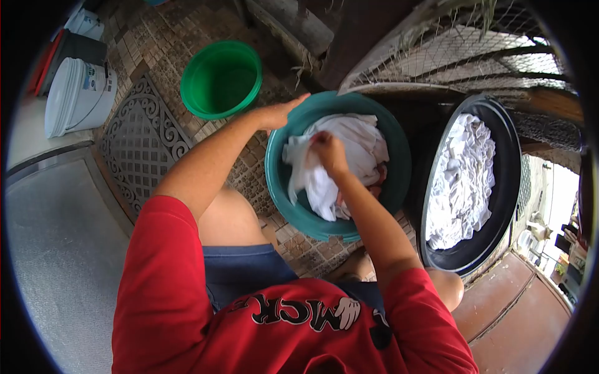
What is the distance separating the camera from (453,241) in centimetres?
50.2

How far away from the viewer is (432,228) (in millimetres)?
487

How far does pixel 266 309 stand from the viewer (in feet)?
0.644

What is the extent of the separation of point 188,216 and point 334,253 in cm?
54.1

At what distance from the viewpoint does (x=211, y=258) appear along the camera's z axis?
0.270 metres

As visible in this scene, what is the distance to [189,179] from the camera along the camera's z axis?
0.643 ft

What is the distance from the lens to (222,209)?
282 mm

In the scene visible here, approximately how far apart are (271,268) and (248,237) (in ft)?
0.276

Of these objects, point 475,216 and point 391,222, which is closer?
point 391,222

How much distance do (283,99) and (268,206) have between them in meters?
0.322

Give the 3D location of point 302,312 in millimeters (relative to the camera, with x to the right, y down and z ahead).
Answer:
(3, 138, 200)

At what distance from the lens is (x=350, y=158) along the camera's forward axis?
0.501 metres

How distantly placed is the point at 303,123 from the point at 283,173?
0.145m

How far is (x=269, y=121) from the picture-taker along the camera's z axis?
320mm

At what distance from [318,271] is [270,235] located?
229mm

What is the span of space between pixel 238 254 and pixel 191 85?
15.91 inches

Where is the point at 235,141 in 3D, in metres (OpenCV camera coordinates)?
(-0.096, -0.082, 0.264)

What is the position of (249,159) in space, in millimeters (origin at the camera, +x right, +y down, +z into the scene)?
(-147, -106, 534)

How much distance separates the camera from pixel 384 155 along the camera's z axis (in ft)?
1.625
